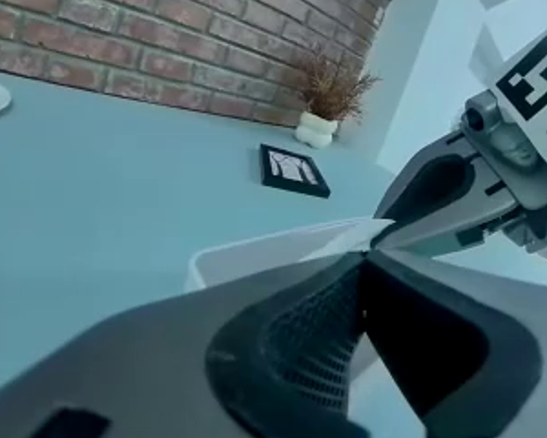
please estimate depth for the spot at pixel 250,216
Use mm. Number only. 356
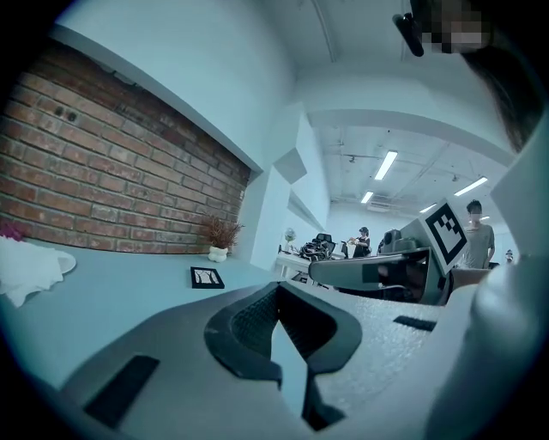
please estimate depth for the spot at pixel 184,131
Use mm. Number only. 501
